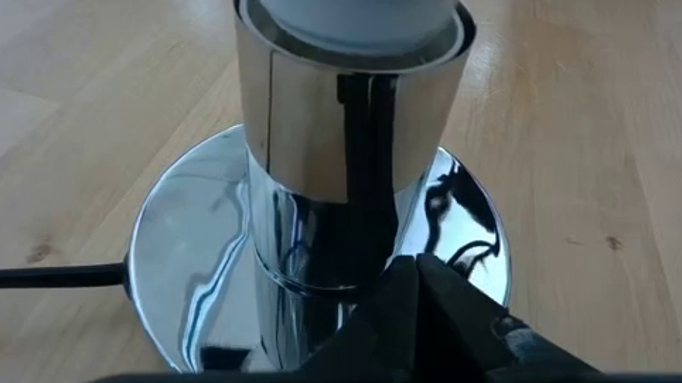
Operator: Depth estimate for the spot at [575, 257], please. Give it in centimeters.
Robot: 16.3cm
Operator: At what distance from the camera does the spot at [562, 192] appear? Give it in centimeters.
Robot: 18.2cm
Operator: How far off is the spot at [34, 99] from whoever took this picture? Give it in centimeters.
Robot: 20.0cm
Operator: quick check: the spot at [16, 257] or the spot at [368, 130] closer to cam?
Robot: the spot at [368, 130]
